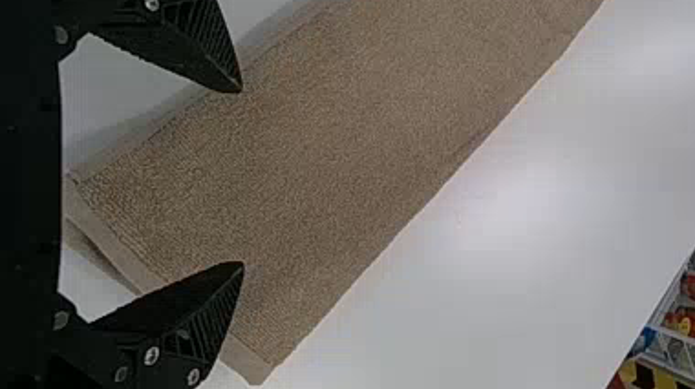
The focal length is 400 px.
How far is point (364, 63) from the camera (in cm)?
28.7
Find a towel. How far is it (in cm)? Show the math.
Pixel: (366, 130)
Endpoints: (280, 28), (447, 179)
Apparent size = sqrt((447 - 280)^2 + (179 - 28)^2) = 225 px
Real size ≈ 16.6 cm
Depth = focal length * real size / apparent size = 400 * 16.6 / 225 = 29.5 cm
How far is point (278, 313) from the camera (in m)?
0.262
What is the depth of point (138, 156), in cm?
22.1
